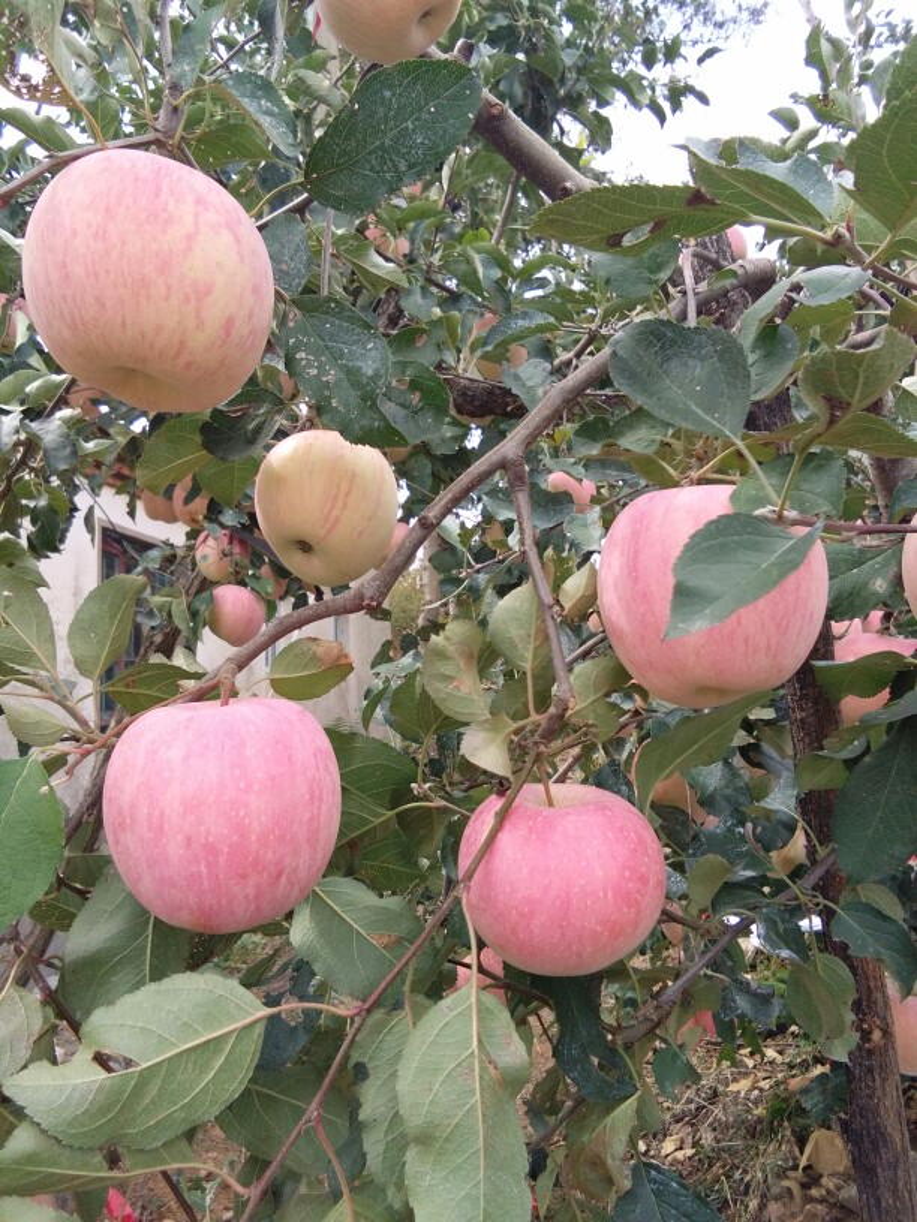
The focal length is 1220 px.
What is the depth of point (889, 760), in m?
0.437
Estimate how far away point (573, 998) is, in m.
0.437
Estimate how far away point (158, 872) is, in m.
0.370
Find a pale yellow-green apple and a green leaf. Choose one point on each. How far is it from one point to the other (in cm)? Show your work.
Pale yellow-green apple: at (149, 280), depth ≈ 38.9 cm
Green leaf: at (384, 1095), depth ≈ 39.5 cm
Difference across the image ≈ 27.3 cm
Depth difference = 39.5 - 38.9 = 0.6 cm
Straight-line distance = √(difference across the image² + depth difference²) = √(27.3² + 0.6²) = 27.3 cm
